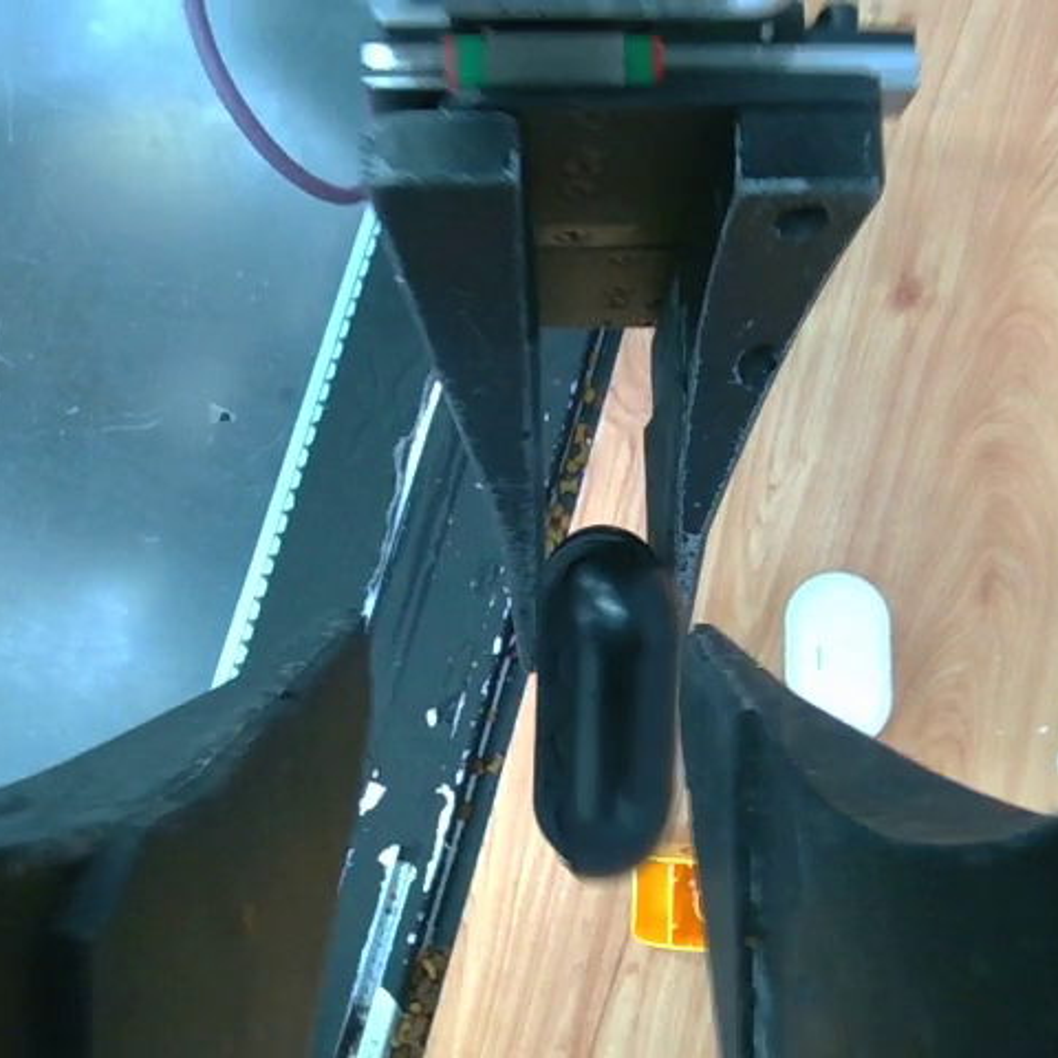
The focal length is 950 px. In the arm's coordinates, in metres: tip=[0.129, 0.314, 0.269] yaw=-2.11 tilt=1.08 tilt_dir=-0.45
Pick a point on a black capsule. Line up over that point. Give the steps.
Black capsule: pixel (611, 622)
Where the gripper would land: (556, 649)
Gap right in the image ~ 0.010 m
Gap up in the image ~ 0.005 m
Image right, in the arm's axes = (cos(yaw), sin(yaw)) = (cos(-2.11), sin(-2.11)) = (-0.513, -0.858)
Image up, in the arm's axes = (-sin(yaw), cos(yaw)) = (0.858, -0.513)
Move = gap right * image right + gap up * image up = 0.010 * (-0.513, -0.858) + 0.005 * (0.858, -0.513) = (-0.001, -0.011) m
Target = tip + move = (0.129, 0.314) + (-0.001, -0.011) = (0.128, 0.303) m
Length of the move = sqrt((-0.001)**2 + (-0.011)**2) = 0.011 m
Lined up before the move (within 0.02 m)? 0.011 < 0.02, so yes
